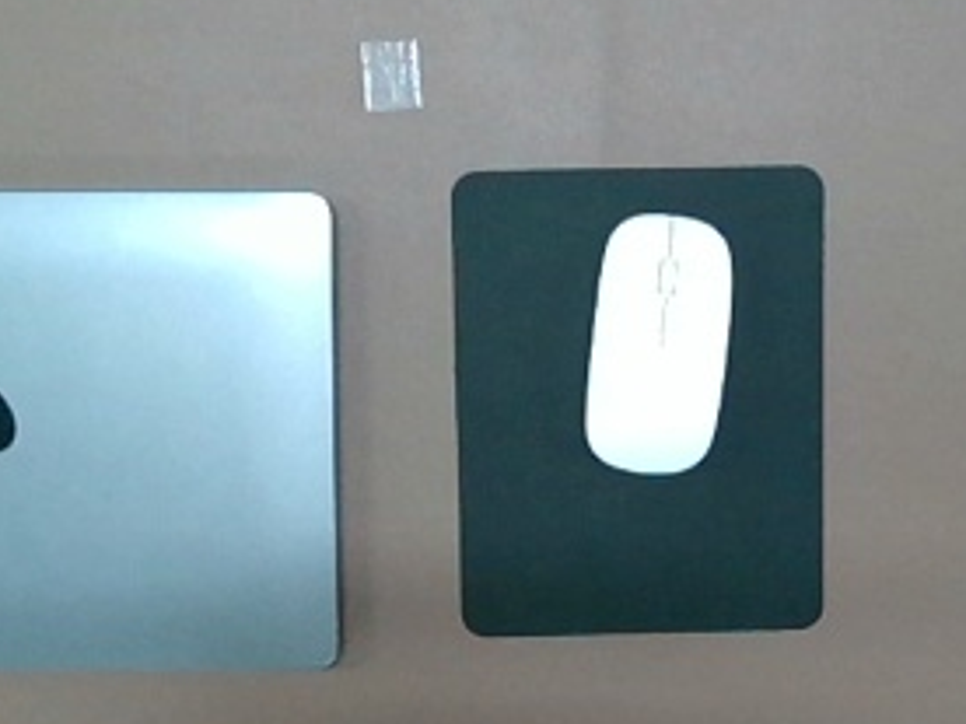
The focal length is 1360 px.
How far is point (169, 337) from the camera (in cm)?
58.6
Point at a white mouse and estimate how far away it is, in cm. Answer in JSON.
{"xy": [663, 278], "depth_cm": 59.6}
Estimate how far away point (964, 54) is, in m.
0.589
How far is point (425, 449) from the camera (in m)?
0.603
